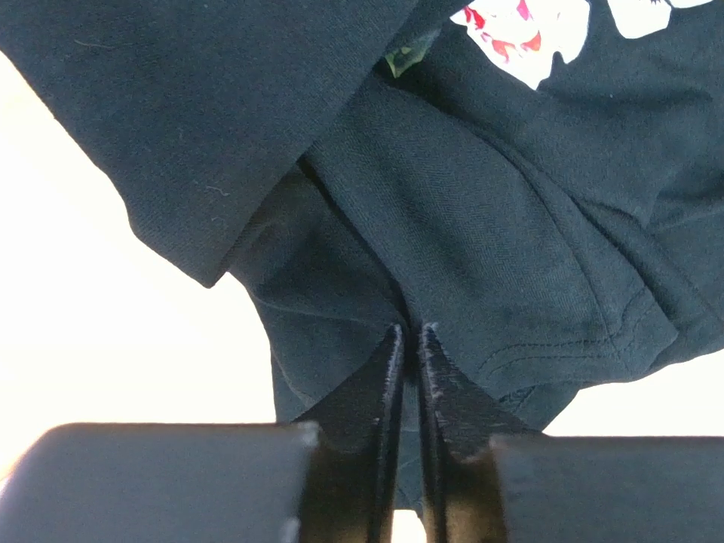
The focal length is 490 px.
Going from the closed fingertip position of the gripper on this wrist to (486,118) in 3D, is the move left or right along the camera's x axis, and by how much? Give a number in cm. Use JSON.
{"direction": "right", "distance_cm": 2.3}

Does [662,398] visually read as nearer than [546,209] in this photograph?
No

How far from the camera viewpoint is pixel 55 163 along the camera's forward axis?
17.4 cm

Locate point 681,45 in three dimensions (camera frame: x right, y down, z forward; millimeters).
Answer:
(102, -73, 146)

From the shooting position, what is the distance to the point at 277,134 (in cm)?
11.3

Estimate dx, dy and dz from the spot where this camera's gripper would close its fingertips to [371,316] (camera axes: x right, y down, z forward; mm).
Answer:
(-12, -7, 1)

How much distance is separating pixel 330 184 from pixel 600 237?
0.286 ft

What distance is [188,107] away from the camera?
114 mm

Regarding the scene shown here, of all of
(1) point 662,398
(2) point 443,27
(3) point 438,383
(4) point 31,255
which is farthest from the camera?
(1) point 662,398

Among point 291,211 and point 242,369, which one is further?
point 242,369

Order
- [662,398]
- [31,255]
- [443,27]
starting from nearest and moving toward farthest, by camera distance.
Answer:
[443,27]
[31,255]
[662,398]

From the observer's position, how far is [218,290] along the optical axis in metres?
0.192

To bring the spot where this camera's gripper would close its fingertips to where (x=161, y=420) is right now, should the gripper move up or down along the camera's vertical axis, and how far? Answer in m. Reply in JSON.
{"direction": "down", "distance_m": 0.042}

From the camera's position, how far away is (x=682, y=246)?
0.576ft

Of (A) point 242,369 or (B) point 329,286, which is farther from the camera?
(A) point 242,369

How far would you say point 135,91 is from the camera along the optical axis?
11.5 centimetres

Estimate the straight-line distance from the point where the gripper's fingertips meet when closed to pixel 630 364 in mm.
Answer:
81

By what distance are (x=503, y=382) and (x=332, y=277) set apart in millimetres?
70

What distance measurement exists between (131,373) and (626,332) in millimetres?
188

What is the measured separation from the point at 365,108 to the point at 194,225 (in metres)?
0.057

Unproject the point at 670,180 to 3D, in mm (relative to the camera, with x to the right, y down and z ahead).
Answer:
(108, -32, 160)

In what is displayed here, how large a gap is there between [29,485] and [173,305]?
167mm

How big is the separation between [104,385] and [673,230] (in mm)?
230

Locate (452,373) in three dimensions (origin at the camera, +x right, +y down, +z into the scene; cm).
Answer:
(2.0, 2.2, 10.4)

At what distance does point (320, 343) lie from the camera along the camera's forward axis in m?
0.164

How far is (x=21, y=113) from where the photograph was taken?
0.168 metres

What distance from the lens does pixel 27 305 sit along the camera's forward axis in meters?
0.194
